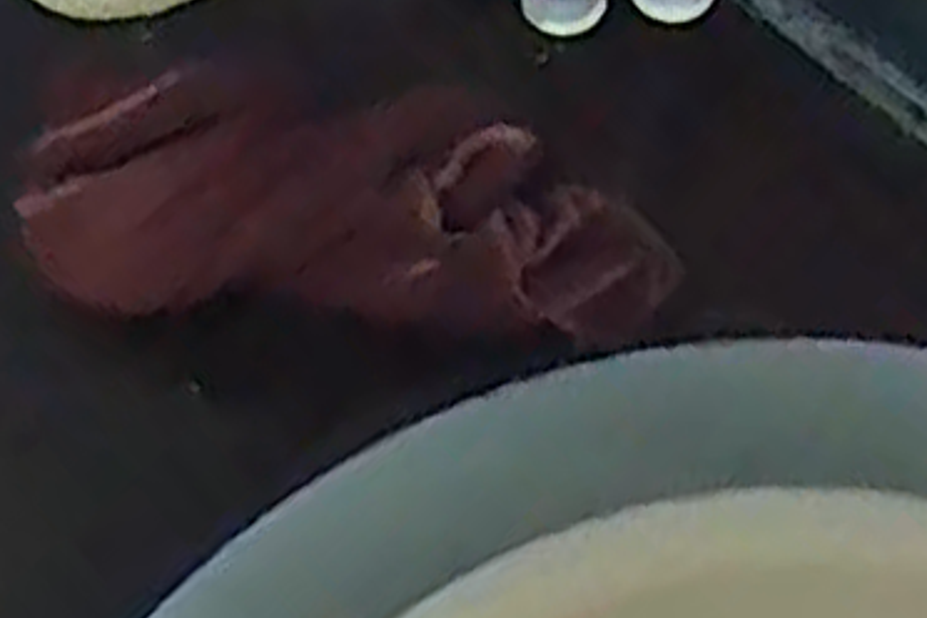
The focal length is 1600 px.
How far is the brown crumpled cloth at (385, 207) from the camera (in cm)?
49.0
